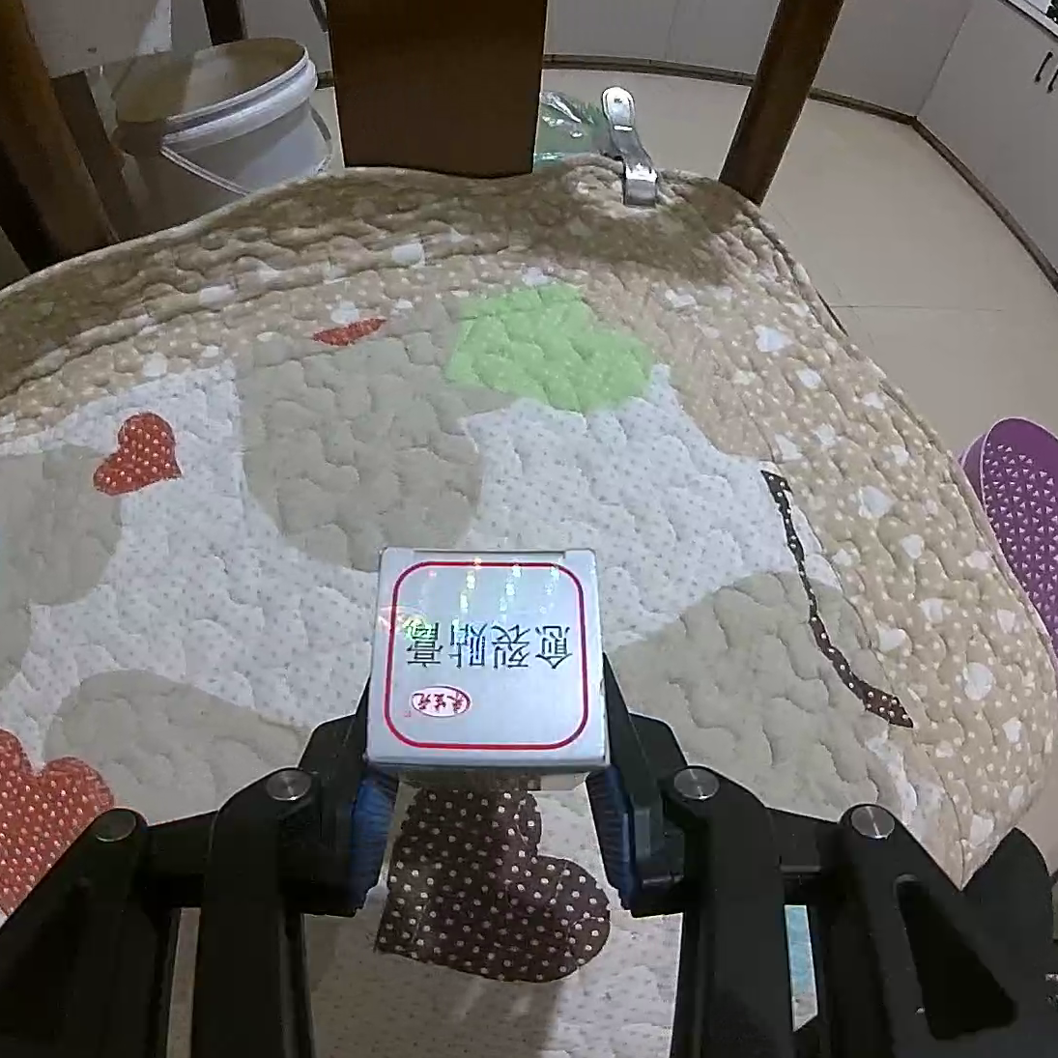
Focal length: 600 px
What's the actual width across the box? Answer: About 3.4 cm.
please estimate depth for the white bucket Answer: 55.5 cm, roughly.
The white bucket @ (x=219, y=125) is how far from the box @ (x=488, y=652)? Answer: roughly 76.3 cm
